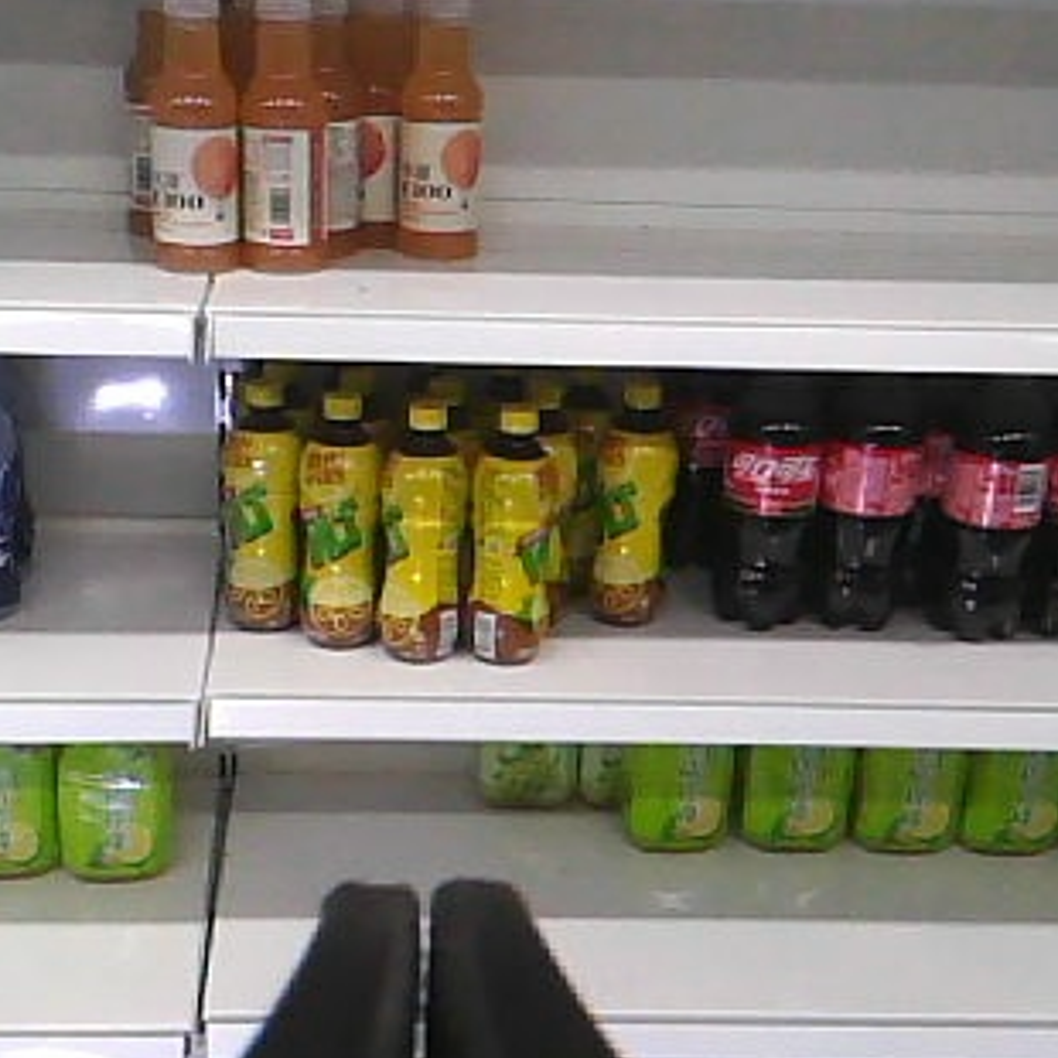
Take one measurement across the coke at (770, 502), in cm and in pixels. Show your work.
Actual size ≈ 7.7 cm
Edge pixels: (720, 496), (815, 509)
Apparent size = √((815 − 720)² + (509 − 496)²) = 96 px
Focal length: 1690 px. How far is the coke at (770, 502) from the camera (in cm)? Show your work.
Distance = focal length × actual size / apparent size = 1690 × 7.7 / 96 = 135.6 cm
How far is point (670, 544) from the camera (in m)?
1.49
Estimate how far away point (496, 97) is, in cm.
145.3
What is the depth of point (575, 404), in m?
1.38
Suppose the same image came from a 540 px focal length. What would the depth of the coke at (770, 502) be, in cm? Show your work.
Distance = focal length × actual size / apparent size = 540 × 7.7 / 96 = 43.3 cm
